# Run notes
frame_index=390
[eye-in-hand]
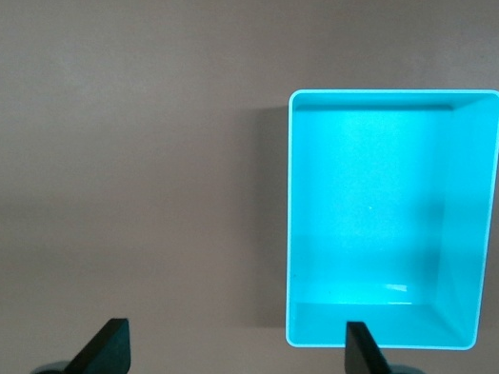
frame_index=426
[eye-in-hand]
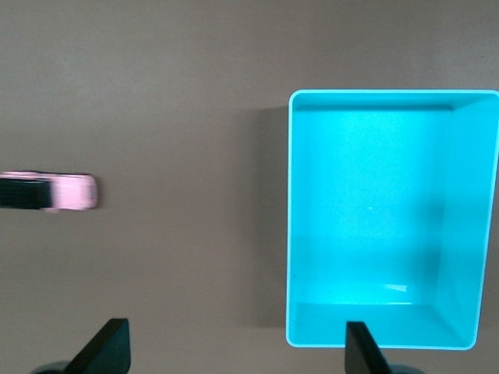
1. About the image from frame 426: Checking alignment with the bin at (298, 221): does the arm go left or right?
right
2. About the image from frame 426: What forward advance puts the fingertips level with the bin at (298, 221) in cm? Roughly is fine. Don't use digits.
thirty-three centimetres
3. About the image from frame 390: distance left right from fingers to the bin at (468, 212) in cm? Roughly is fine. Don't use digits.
right: twenty-five centimetres
